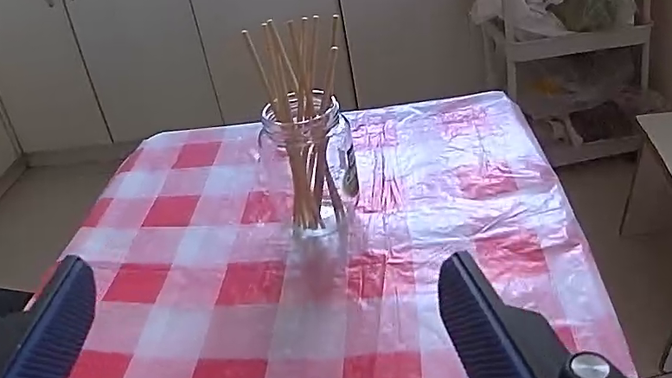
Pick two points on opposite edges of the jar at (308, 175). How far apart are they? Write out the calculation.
Real size ≈ 12.7 cm
Edges: (297, 96), (316, 232)
Size in the image = √((316 − 297)² + (232 − 96)²) = 137 px
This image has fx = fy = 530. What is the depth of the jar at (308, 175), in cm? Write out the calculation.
Depth = focal length × real size ÷ size in the image = 530 × 12.7 ÷ 137 = 49.1 cm
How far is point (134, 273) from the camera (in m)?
0.487
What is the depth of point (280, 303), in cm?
42.1
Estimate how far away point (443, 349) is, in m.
0.336
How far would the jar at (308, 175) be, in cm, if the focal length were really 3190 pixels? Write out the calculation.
Depth = focal length × real size ÷ size in the image = 3190 × 12.7 ÷ 137 = 295.7 cm
